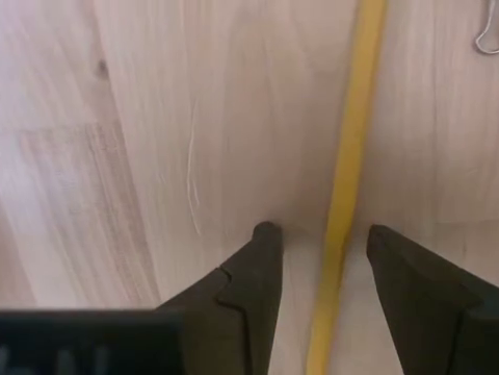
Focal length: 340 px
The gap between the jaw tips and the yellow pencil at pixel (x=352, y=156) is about 3.0 cm.
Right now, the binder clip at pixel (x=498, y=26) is 7.6 cm from the gripper tips.
